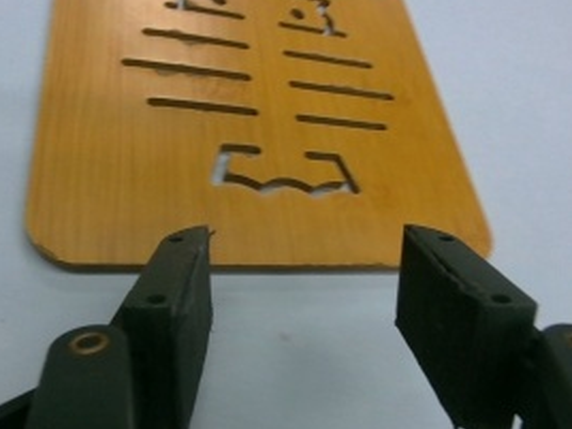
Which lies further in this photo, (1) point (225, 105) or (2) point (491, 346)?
(1) point (225, 105)

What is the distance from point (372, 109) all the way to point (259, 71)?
1.69 inches

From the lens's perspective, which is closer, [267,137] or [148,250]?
[148,250]

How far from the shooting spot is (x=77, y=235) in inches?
4.42

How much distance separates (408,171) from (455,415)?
0.10m

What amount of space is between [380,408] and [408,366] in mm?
15

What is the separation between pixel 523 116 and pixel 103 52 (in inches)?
6.76

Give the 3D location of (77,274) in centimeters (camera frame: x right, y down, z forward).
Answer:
(-5.1, 1.5, 11.1)

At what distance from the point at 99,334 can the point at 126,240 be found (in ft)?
0.18

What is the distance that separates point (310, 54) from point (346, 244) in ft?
0.26

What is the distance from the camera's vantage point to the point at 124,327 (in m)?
0.07

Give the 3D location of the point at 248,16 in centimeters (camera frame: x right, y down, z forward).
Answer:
(-1.4, -7.4, 17.3)

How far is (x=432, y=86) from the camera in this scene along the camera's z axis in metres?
0.19

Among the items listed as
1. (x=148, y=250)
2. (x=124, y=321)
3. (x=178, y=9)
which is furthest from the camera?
(x=178, y=9)

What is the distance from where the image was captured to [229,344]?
0.11 metres

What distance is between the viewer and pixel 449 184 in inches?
6.45

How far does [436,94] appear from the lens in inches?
7.37

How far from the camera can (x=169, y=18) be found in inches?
6.30

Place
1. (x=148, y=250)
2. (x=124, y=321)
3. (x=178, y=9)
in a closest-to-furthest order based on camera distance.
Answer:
(x=124, y=321) < (x=148, y=250) < (x=178, y=9)

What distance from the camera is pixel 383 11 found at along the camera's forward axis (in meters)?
0.20

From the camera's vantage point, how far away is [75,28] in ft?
0.48

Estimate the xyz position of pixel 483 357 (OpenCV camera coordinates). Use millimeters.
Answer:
(30, 22, 71)

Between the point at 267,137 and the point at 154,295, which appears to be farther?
the point at 267,137
